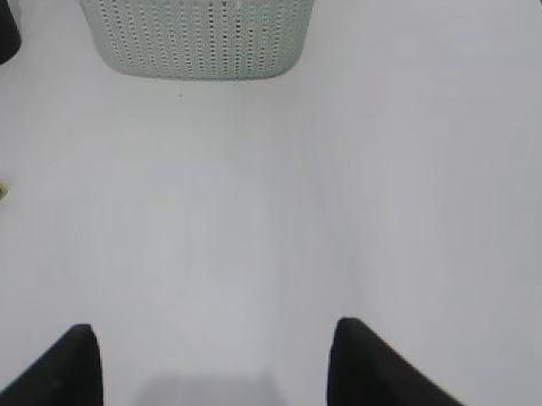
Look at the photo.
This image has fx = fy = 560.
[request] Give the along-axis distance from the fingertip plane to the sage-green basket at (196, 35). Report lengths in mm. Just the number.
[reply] 410
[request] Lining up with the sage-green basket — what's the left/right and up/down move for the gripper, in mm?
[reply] 10 to the left; 40 up
